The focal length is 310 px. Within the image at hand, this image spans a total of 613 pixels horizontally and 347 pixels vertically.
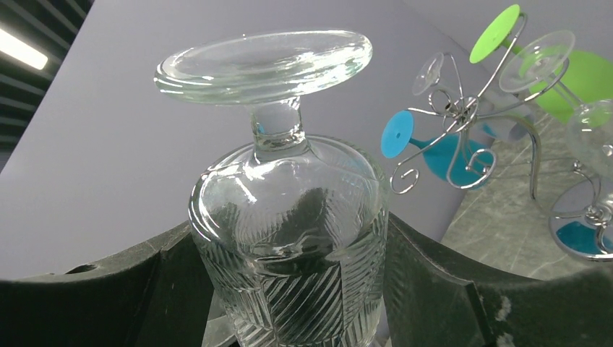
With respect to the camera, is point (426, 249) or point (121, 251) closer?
point (426, 249)

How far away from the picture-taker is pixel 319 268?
3.75 inches

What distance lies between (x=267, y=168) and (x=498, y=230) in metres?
0.677

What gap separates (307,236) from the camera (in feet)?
0.308

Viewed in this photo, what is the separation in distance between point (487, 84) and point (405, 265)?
355 millimetres

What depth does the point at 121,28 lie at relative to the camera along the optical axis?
58.3cm

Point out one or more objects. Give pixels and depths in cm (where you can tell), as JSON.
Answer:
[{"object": "silver rack", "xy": [462, 123], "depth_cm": 39.0}, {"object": "clear ribbed wine glass", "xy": [282, 188]}]

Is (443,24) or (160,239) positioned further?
(443,24)

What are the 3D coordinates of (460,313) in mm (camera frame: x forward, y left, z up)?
(62, -30, -28)

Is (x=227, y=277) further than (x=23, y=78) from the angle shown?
No

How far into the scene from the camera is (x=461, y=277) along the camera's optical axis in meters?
0.066

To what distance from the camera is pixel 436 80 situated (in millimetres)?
444

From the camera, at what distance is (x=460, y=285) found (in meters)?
0.062

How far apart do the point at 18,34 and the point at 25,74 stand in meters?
0.335

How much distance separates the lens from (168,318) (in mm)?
88

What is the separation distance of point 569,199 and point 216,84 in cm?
64.0

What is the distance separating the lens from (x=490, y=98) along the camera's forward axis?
377 mm

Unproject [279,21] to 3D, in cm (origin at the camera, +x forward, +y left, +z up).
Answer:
(64.4, 6.8, 31.1)
